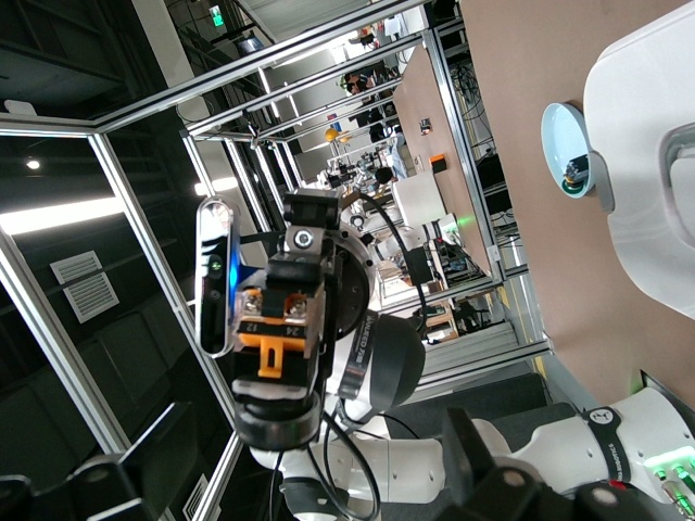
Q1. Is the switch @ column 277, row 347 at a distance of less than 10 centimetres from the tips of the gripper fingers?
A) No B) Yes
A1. B

